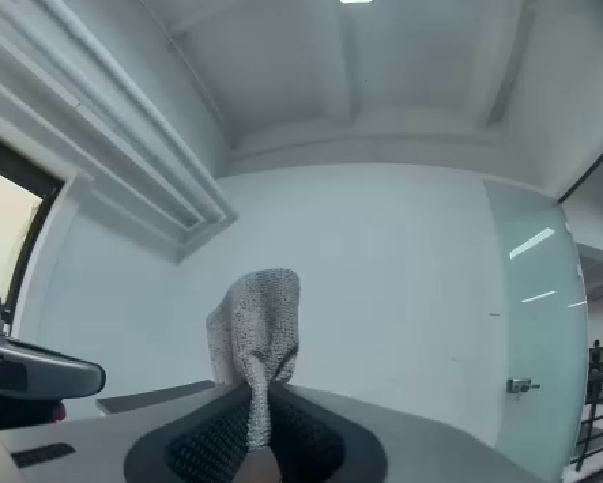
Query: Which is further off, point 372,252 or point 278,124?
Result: point 278,124
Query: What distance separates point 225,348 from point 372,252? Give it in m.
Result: 1.379
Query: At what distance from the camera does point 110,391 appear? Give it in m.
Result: 0.745
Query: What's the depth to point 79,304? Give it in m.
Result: 0.736
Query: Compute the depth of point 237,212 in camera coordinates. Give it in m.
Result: 1.719
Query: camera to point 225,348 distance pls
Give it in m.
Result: 0.108
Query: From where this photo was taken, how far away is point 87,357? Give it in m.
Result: 0.681
